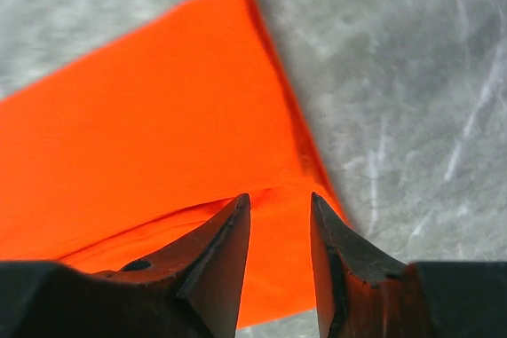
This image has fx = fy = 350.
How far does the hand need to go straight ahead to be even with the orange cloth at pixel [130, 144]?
0.063m forward.

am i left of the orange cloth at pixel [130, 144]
No

